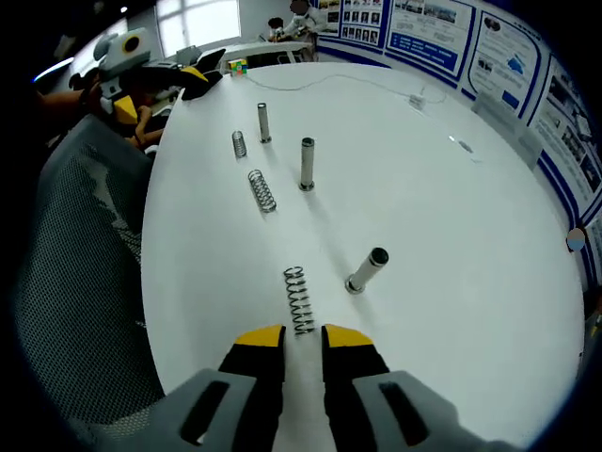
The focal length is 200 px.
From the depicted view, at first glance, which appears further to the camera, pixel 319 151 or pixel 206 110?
pixel 206 110

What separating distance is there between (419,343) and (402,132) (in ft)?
1.067

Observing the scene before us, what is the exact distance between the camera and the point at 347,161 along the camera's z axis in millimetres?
234

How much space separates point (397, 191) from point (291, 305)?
17.1cm

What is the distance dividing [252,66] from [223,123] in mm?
2722

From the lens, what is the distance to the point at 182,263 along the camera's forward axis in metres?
0.161

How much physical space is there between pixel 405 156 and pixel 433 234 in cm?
13.1

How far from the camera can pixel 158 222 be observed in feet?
0.601

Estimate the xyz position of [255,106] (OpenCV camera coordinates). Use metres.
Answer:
(-0.095, -0.247, 0.324)

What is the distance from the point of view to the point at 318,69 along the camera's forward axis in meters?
0.518

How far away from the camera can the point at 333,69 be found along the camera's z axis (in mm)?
529

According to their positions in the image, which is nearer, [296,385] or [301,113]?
[296,385]

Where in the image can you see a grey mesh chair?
[76, 283]

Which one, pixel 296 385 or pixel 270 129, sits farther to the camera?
pixel 270 129

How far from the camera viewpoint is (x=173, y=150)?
0.843ft

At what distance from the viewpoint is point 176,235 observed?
175mm

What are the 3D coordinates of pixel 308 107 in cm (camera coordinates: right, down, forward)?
(0.7, -23.3, 31.7)

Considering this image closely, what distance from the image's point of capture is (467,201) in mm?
212
